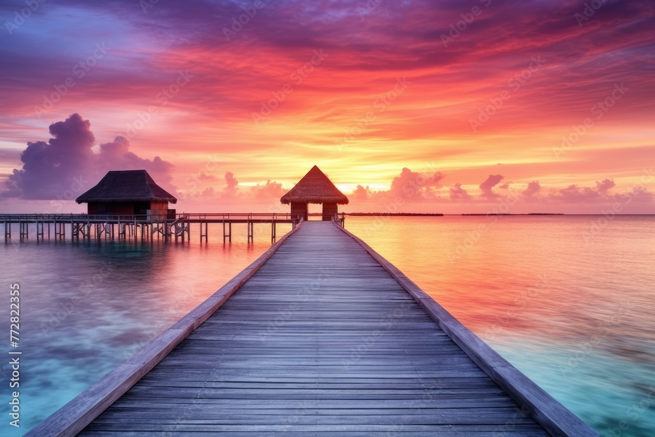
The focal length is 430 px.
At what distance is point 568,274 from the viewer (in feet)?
73.0

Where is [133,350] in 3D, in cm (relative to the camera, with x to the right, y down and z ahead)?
(-423, 287, 947)

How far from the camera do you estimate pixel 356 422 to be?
2.78 meters

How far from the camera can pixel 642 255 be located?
31.4 metres

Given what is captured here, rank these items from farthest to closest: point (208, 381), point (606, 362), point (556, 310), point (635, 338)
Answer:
1. point (556, 310)
2. point (635, 338)
3. point (606, 362)
4. point (208, 381)

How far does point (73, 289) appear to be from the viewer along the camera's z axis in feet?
52.9

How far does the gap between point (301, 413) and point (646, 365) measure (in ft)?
30.6

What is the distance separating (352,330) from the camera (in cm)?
474

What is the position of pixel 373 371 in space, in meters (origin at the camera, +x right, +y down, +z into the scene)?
(0.38, 1.27, 3.60)

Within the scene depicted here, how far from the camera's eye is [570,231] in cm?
6925

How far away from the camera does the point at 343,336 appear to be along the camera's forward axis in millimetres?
4531

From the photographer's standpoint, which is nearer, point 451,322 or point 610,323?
point 451,322

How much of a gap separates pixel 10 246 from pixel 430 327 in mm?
38677

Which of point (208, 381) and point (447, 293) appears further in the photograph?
point (447, 293)

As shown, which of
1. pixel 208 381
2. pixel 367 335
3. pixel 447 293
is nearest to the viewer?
pixel 208 381

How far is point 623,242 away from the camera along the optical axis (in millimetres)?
45094

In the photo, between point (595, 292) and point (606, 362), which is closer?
point (606, 362)

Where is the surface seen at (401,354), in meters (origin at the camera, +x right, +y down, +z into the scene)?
(0.68, 1.25, 4.01)

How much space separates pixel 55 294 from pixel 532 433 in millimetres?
16845

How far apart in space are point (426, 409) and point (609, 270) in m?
25.7

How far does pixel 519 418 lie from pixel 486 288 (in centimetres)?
1620

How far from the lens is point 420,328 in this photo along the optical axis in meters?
4.80

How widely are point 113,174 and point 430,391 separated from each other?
39993 millimetres
